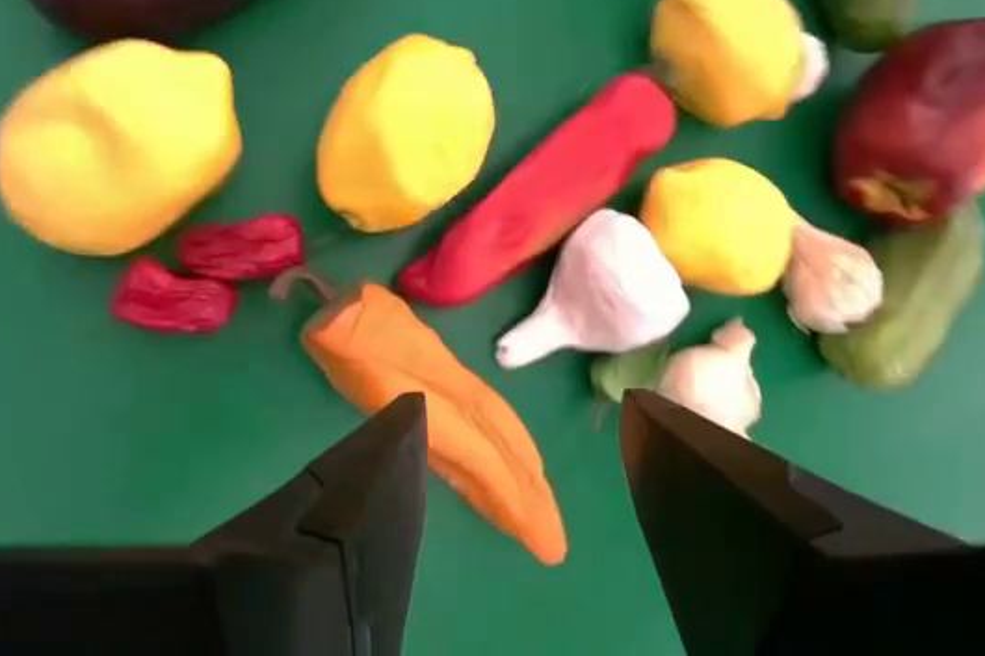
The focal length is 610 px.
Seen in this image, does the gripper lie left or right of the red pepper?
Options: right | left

left

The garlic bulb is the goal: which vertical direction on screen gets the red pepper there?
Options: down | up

down

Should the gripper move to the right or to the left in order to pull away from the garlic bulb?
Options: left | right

left

